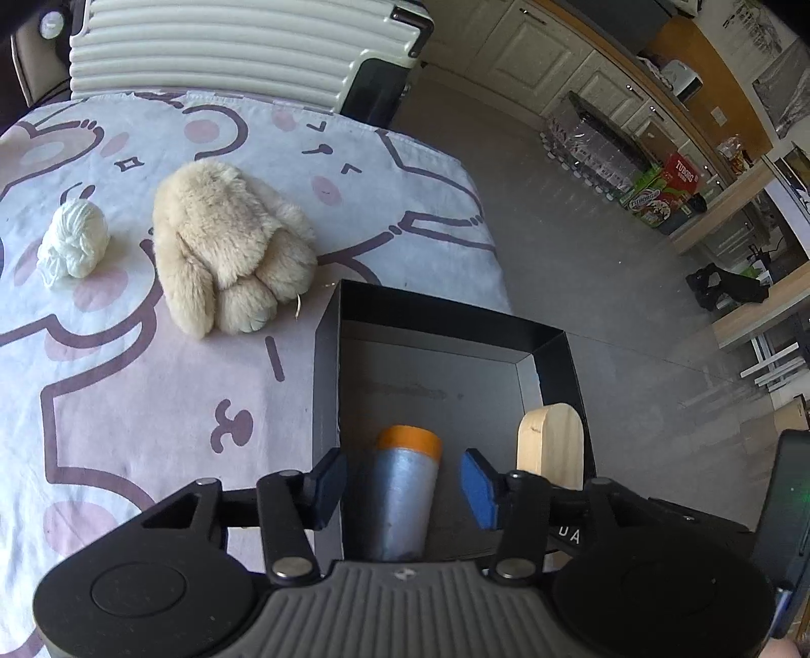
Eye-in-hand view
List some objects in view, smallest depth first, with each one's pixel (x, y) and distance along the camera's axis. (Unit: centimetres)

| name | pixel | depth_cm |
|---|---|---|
| beige plush toy | [229, 249] | 21.9 |
| wooden block | [551, 440] | 22.6 |
| silver cylinder with orange cap | [405, 469] | 23.5 |
| black box | [467, 375] | 32.9 |
| red cardboard box | [679, 179] | 110.7 |

